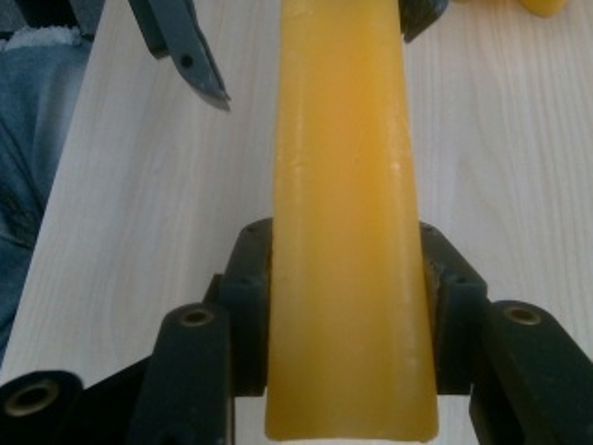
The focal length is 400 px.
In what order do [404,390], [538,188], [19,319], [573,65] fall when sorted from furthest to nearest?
[573,65]
[538,188]
[19,319]
[404,390]

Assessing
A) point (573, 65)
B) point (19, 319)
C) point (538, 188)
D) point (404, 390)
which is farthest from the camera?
point (573, 65)

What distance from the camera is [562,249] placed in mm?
231

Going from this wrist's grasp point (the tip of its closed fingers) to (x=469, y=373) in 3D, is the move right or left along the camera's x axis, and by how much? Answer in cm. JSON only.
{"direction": "right", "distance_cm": 2.2}

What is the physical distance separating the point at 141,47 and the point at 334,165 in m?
0.236

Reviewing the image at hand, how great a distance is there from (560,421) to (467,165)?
218 mm

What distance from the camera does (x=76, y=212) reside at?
0.230 meters

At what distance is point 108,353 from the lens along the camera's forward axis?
0.693 ft

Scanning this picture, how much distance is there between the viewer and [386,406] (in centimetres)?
6.6

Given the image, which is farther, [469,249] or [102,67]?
[102,67]

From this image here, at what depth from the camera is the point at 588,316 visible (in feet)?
0.727

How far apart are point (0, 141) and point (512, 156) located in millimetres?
323

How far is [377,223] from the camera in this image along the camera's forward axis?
73 mm

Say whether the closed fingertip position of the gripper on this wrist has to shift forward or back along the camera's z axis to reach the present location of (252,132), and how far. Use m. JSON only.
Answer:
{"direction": "forward", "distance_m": 0.133}

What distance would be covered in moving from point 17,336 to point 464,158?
0.887ft

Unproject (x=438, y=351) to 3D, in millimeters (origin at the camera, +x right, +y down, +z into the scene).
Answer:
(26, 24, 74)

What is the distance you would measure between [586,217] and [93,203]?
289 mm

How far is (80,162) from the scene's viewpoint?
23.8 cm

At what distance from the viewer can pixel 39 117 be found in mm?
250

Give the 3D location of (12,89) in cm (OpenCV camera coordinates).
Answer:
(-18.3, -8.5, 25.8)

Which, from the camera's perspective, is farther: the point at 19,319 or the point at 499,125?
the point at 499,125

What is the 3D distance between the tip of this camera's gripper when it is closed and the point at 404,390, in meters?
0.051

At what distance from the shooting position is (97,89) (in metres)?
0.250

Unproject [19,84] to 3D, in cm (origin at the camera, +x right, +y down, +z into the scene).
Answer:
(-17.8, -8.9, 25.8)

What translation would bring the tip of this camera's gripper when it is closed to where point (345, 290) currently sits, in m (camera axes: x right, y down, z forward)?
(-0.001, 0.005, -0.043)

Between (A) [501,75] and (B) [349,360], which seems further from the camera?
(A) [501,75]

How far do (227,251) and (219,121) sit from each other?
8.1 centimetres
